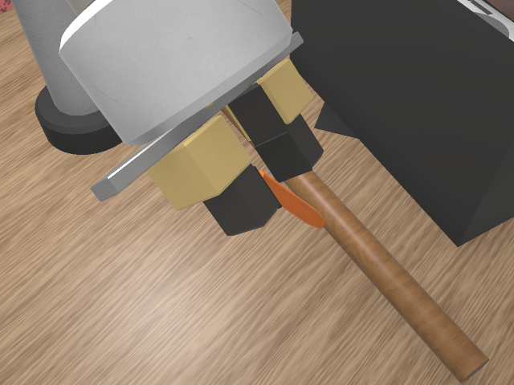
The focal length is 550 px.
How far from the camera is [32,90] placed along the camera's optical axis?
55.4cm

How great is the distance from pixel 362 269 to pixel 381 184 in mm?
97

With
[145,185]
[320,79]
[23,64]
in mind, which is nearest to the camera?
[145,185]

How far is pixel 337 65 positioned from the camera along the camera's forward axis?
486 millimetres

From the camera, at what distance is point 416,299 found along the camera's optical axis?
37.8 centimetres

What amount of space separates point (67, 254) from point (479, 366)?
0.31 metres

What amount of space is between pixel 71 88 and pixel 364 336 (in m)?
0.31

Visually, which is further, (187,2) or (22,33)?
(22,33)

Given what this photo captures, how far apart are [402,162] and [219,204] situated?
28.3 centimetres

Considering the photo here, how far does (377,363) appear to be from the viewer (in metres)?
0.38

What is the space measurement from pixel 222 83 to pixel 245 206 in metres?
0.05

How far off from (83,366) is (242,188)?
24.5 centimetres

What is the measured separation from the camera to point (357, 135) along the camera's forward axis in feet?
1.65

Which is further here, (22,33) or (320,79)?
(22,33)

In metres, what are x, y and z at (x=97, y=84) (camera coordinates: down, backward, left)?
(-0.037, -0.188, 0.055)

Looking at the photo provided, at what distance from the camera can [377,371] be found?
0.37 m

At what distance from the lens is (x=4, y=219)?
0.46 metres

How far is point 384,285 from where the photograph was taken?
391 millimetres

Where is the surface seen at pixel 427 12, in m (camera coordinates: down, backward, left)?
(-0.118, -0.356, -0.111)

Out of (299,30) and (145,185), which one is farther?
(299,30)

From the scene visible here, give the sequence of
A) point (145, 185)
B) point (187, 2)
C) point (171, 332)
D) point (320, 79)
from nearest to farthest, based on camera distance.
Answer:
point (187, 2) → point (171, 332) → point (145, 185) → point (320, 79)

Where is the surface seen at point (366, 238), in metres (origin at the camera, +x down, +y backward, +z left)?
(0.035, -0.409, -0.082)

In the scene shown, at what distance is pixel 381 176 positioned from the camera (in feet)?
1.57
